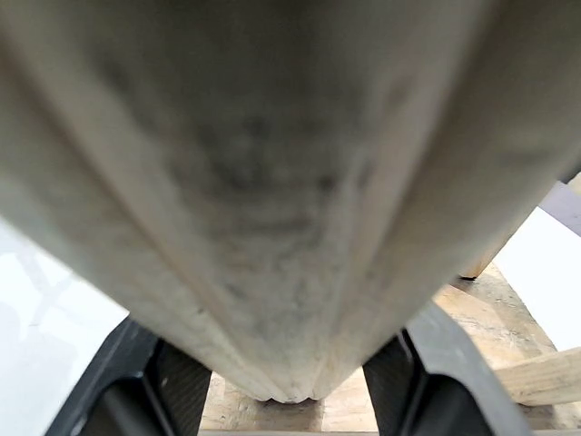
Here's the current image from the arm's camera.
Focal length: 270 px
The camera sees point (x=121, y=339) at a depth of 6 cm.
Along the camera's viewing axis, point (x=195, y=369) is 7 cm out.
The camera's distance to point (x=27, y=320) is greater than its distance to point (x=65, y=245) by 12 cm.
